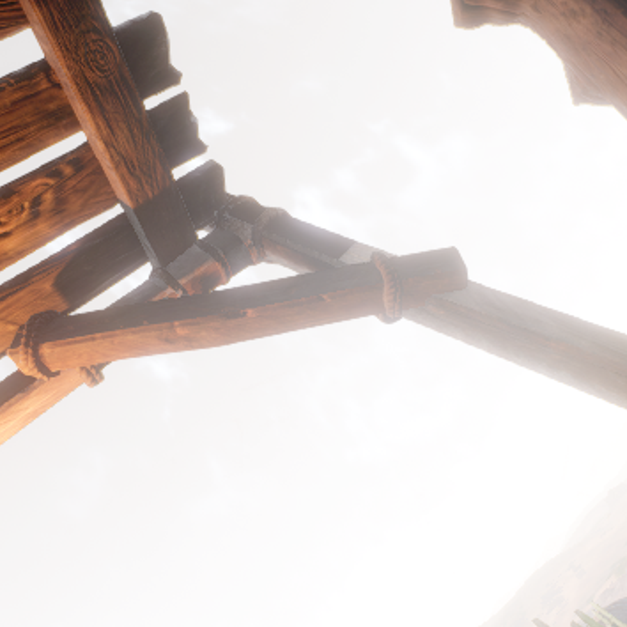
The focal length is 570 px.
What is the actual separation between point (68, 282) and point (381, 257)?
167cm

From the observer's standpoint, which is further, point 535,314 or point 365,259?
point 365,259

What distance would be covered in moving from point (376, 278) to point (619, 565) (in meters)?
78.7

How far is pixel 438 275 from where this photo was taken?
2.57 m

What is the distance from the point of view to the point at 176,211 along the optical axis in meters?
3.19

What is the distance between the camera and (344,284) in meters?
2.63

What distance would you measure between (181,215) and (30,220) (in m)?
0.74

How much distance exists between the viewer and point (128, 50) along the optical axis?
281 cm

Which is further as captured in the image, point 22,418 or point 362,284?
point 22,418

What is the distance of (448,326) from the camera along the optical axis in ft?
8.73

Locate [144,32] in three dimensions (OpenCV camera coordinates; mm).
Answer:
(-802, -1338, 2828)

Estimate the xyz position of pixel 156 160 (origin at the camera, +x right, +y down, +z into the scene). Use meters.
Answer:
(-0.79, -0.78, 2.99)

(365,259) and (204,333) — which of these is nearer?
(204,333)

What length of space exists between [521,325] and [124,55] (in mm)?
2233

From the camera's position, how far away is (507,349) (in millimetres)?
2488

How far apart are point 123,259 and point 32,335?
2.29ft

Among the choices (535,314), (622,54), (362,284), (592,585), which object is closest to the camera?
(622,54)

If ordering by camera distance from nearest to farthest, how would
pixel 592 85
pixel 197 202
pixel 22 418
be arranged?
1. pixel 592 85
2. pixel 22 418
3. pixel 197 202

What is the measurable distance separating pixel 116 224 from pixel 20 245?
19.5 inches

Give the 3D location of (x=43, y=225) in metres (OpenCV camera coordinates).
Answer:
(-1.32, -0.42, 2.88)

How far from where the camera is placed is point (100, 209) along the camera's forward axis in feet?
10.00

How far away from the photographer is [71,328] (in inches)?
109

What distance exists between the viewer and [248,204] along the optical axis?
3.50 m
